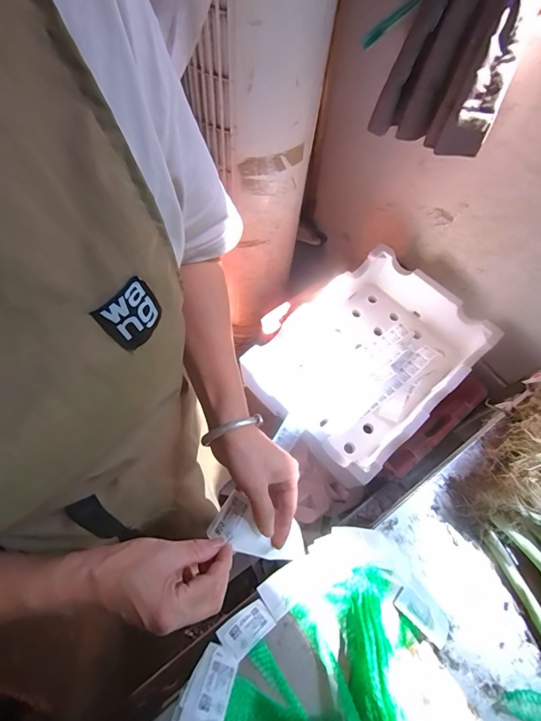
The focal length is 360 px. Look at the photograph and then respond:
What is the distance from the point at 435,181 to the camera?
1.000 meters

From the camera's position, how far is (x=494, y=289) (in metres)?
1.024

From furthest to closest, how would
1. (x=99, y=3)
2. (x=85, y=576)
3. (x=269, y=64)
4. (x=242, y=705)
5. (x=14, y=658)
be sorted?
(x=14, y=658)
(x=269, y=64)
(x=242, y=705)
(x=85, y=576)
(x=99, y=3)

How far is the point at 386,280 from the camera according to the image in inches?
47.66

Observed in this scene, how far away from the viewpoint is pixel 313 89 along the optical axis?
791 mm

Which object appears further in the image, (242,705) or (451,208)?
(451,208)

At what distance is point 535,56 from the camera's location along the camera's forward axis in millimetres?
709

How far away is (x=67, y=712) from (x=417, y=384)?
1.273 m

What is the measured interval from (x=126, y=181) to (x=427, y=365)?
42.19 inches

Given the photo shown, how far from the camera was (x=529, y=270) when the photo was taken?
91.2 cm

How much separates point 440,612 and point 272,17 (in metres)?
0.941

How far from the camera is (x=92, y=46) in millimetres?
173

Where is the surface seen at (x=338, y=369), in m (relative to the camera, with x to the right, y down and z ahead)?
(0.212, 0.029, 1.132)

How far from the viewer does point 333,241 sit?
1.469 m

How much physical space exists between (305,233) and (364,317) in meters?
0.533

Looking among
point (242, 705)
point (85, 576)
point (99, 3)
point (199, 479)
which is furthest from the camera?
point (199, 479)

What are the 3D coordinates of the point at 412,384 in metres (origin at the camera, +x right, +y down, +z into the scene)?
(0.422, 0.070, 1.077)

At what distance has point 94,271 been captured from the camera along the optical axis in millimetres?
204

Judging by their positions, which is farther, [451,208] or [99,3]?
[451,208]

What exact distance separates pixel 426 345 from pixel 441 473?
68.7 centimetres

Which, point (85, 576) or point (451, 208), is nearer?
point (85, 576)

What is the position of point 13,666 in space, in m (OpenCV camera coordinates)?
(-0.702, 0.837, 0.995)

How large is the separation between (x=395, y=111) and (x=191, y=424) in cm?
81.4
